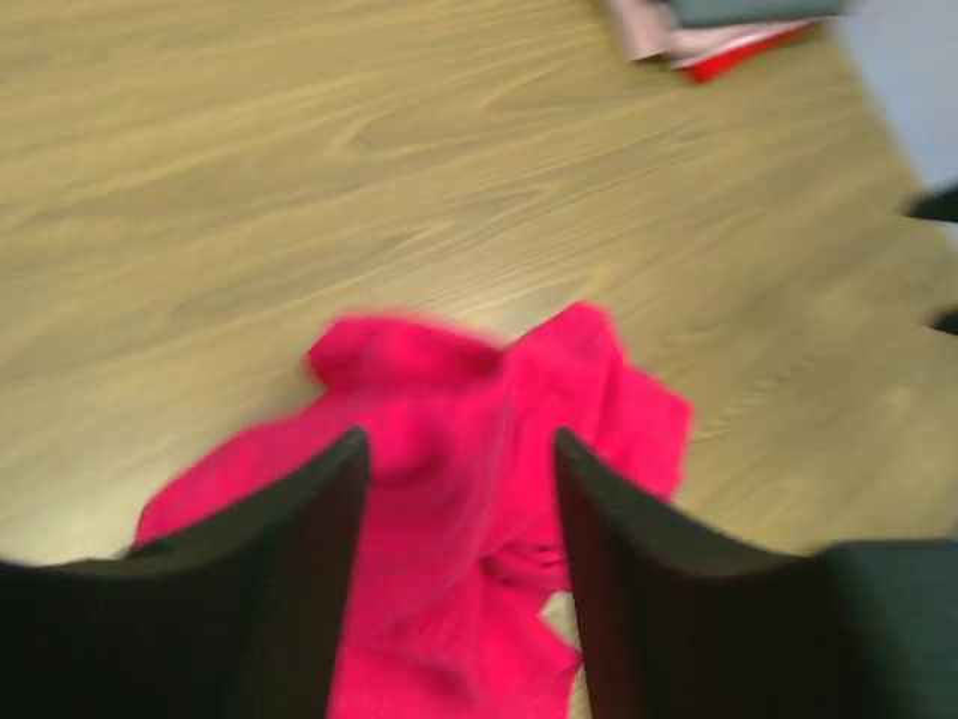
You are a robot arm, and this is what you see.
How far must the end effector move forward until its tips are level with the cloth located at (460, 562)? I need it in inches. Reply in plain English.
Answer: About 1.0in along the axis.
